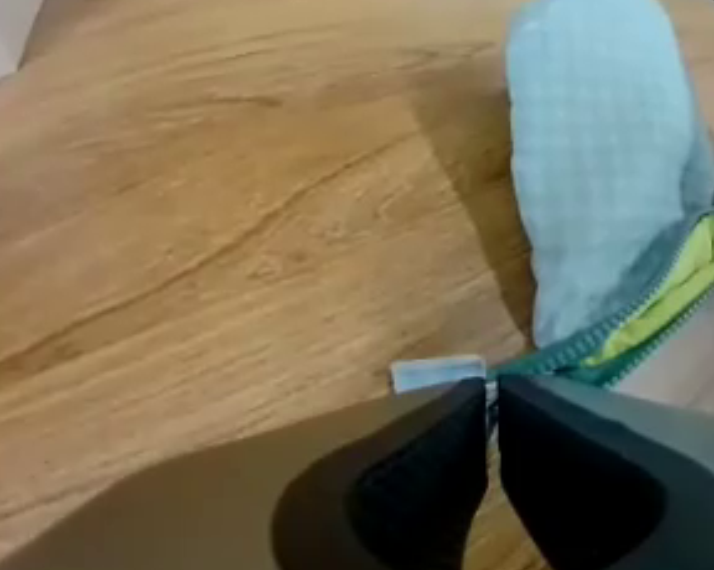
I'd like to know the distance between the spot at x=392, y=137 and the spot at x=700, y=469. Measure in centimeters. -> around 16.2cm
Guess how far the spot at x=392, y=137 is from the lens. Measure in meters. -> around 0.164m
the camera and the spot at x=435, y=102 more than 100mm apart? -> yes
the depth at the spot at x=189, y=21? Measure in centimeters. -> around 20.0cm
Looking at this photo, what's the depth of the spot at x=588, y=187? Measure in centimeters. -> around 12.0cm
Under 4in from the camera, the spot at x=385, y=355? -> no
